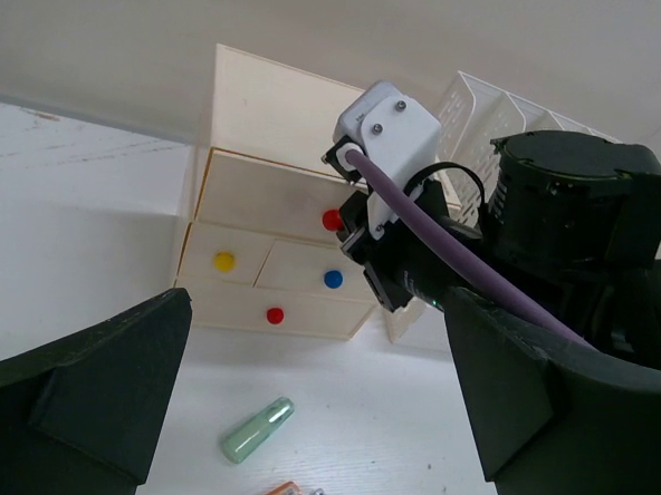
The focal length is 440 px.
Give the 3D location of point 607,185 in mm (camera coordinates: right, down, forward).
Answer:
(114, -26, 178)

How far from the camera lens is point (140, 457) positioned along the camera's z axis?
11.3 centimetres

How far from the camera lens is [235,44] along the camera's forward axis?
610mm

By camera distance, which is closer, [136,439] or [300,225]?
[136,439]

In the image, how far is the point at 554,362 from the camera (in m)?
0.08

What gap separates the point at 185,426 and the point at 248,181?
9.50 inches

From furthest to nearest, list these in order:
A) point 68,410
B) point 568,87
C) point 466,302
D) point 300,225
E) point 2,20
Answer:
point 568,87
point 2,20
point 300,225
point 466,302
point 68,410

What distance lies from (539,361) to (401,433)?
0.46m

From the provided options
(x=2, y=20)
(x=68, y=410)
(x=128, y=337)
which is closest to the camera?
(x=68, y=410)

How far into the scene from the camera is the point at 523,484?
91 millimetres

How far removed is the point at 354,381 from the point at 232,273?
204 millimetres

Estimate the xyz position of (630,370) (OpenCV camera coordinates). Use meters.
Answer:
(0.052, 0.022, 0.075)

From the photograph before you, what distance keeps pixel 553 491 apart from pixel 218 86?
0.37 m

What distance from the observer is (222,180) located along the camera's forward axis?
1.102ft

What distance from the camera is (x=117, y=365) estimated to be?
102mm

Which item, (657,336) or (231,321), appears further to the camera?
(231,321)

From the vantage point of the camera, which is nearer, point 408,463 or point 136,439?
point 136,439

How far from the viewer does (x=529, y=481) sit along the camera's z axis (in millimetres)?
88

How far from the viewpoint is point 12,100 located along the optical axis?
23.91 inches

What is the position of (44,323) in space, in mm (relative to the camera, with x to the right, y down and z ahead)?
(-277, 74, 419)

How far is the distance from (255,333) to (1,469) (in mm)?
444

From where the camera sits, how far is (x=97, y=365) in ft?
0.31

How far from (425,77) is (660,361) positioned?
0.60 metres
